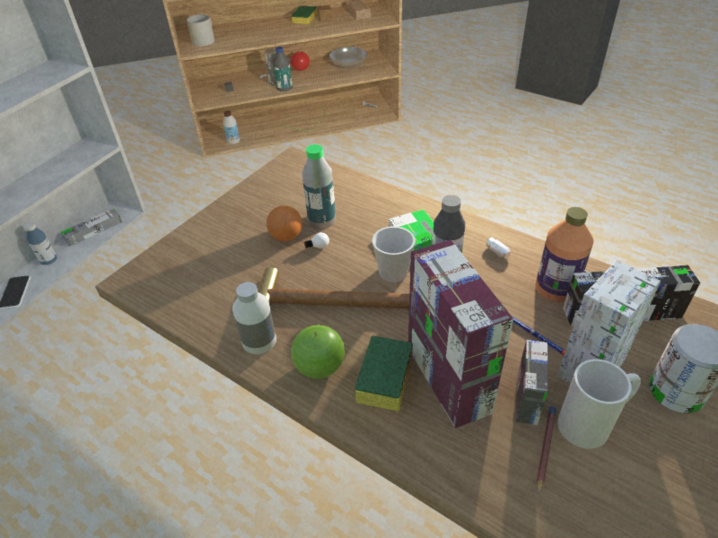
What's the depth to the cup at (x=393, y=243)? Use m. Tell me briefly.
Depth: 1.02 m.

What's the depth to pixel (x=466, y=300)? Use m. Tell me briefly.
Depth: 0.69 m.

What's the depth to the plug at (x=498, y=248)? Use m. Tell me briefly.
Depth: 1.03 m.

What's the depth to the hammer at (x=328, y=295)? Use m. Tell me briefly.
Depth: 0.96 m.

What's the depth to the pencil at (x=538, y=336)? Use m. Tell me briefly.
Depth: 0.90 m.

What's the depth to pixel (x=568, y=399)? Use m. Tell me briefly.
Depth: 0.75 m.

